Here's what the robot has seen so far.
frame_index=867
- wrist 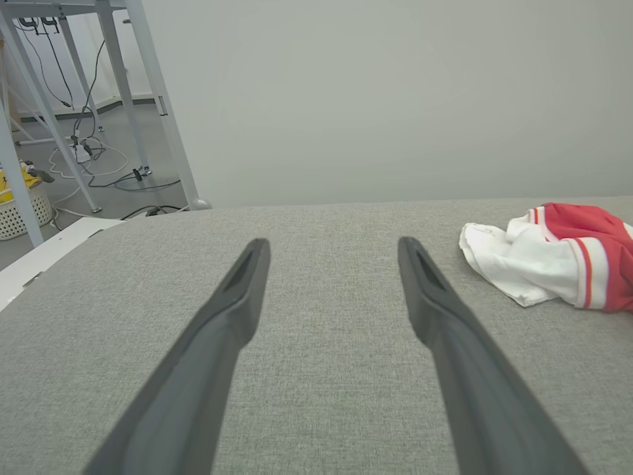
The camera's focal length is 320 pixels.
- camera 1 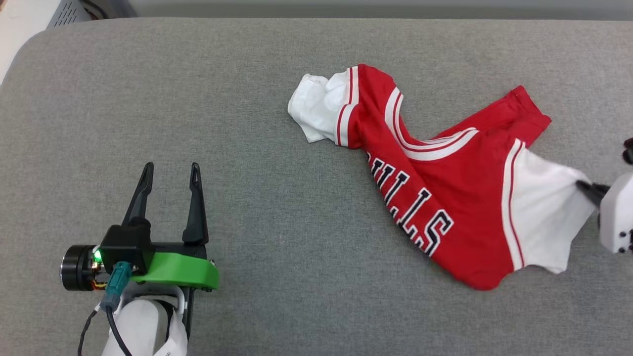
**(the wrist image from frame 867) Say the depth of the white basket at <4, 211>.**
About 103.0 centimeters.

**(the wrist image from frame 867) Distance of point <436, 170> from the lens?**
About 59.5 centimeters.

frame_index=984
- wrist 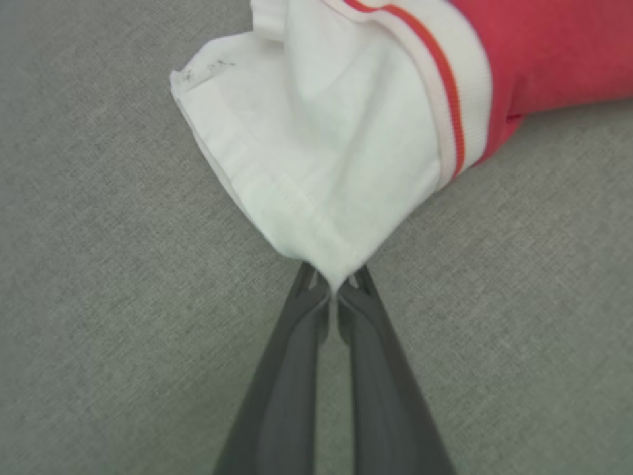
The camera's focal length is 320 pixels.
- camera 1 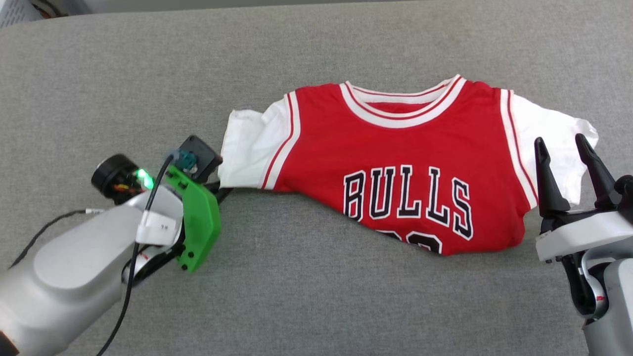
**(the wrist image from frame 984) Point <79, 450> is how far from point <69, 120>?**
About 14.4 centimeters.

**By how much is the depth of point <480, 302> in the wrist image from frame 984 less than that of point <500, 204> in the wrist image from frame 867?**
25.2 centimeters.

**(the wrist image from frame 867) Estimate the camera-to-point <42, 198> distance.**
About 112.0 centimeters.

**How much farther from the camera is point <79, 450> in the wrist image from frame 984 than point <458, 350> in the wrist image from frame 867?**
5.5 centimeters.

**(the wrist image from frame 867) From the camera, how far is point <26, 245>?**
About 103.7 centimeters.

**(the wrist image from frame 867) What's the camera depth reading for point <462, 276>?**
About 26.3 centimeters.

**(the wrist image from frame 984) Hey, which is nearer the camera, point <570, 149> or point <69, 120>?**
Point <570, 149>.

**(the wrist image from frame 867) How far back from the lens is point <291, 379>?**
About 20.3 centimeters.

